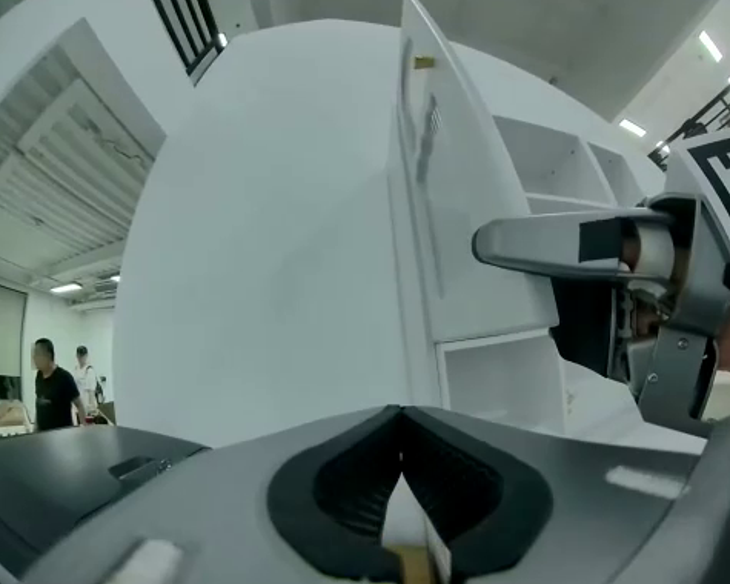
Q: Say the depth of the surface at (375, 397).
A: roughly 60.0 cm
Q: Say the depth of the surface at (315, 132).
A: roughly 82.1 cm
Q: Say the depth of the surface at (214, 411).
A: roughly 61.7 cm
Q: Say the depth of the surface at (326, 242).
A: roughly 70.9 cm
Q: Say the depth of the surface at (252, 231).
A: roughly 73.9 cm
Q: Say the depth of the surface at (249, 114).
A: roughly 88.7 cm
